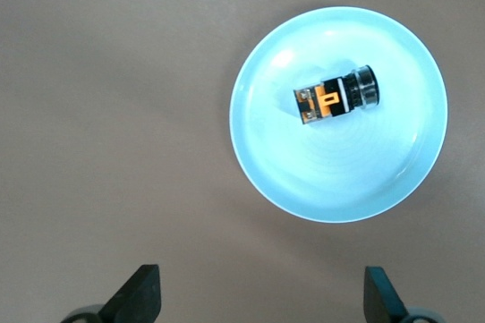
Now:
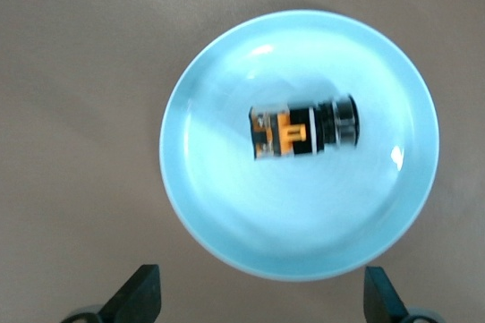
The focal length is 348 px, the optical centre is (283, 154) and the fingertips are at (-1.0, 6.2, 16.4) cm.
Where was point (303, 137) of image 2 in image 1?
[336, 101]
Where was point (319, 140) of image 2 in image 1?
[349, 101]
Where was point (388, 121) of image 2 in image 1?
[402, 82]
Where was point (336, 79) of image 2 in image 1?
[355, 57]
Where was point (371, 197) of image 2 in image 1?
[397, 150]
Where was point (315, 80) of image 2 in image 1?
[339, 61]
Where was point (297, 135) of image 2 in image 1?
[332, 100]
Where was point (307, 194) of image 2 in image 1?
[347, 151]
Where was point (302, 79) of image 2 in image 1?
[328, 61]
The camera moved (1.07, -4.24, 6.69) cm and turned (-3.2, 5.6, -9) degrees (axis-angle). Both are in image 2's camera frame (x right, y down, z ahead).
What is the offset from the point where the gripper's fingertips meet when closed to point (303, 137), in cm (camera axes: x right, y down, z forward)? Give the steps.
Same point in image 1: (336, 101)
Lens distortion: small
Without the rotation = (336, 101) rotated by (3.2, -5.6, 9) degrees = (311, 88)
Disparity in y = 88 - 137 = -49 px
Pixels from centre = 88 - 154 = -66 px
Depth = (focal length × move down - pixels from centre × move ahead) / disparity = (348 × (-4.24) - (-66) × 6.69) / (-49) = (-1475.52 - (-441.54)) / (-49) = -1033.98 / (-49) = 21.1 cm
Right of the camera = (x - centre x) × depth / focal length = (303 - 283) × 21.1 / 348 = 1.2 cm
Down from the camera = (y - centre y) × depth / focal length = (137 - 154) × 21.1 / 348 = -1.0 cm
From the fingertips = (right, down, depth) - fingertips = (1.2, -1.0, 21.1) - (-1.0, 6.2, 16.4) = (2.2, -7.2, 4.7) cm
If I closed now, would that point be between the fingertips? no
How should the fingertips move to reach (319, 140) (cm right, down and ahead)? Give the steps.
Same point in image 1: (349, 101)
Lens distortion: small
Without the rotation = (349, 101) rotated by (3.2, -5.6, 9) degrees = (324, 90)
Disparity in y = 90 - 140 = -50 px
Pixels from centre = 90 - 154 = -64 px
Depth = (focal length × move down - pixels from centre × move ahead) / disparity = (348 × (-4.24) - (-64) × 6.69) / (-50) = (-1475.52 - (-428.16)) / (-50) = -1047.36 / (-50) = 20.9 cm
Right of the camera = (x - centre x) × depth / focal length = (319 - 283) × 20.9 / 348 = 2.2 cm
Down from the camera = (y - centre y) × depth / focal length = (140 - 154) × 20.9 / 348 = -0.8 cm
From the fingertips = (right, down, depth) - fingertips = (2.2, -0.8, 20.9) - (-1.0, 6.2, 16.4) = (3.2, -7.0, 4.5) cm
If I closed now, would that point be between the fingertips? no
